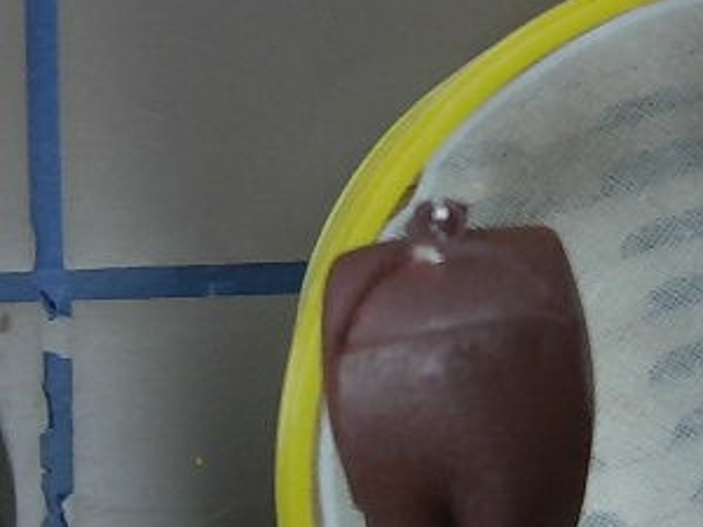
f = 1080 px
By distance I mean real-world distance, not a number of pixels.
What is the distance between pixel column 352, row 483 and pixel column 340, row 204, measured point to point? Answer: 16.7 cm
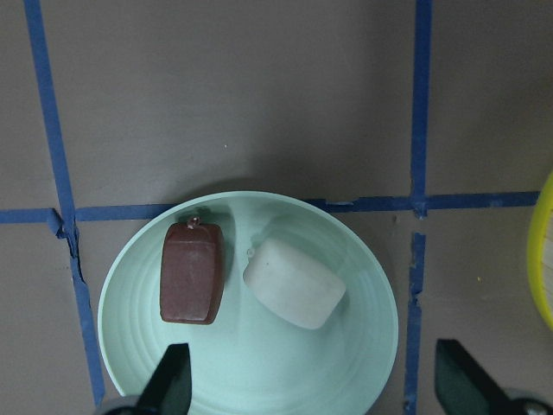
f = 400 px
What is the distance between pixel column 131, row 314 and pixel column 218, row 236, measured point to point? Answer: 9.3 cm
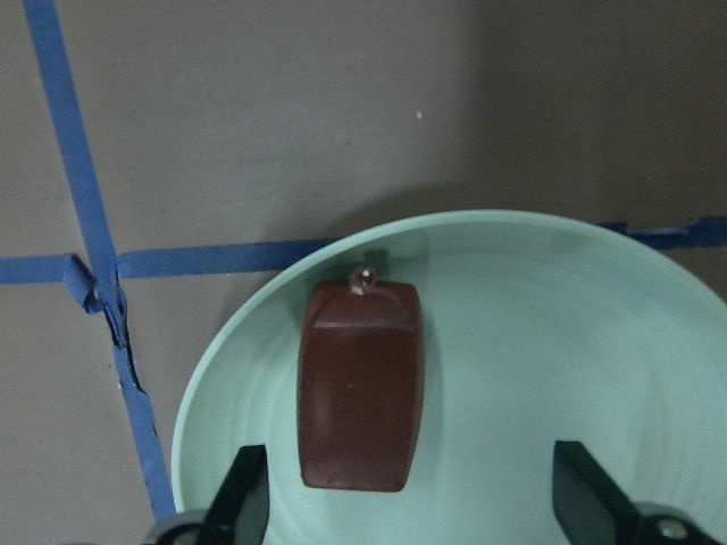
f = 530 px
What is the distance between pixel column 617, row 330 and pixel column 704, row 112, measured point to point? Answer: 7.2 cm
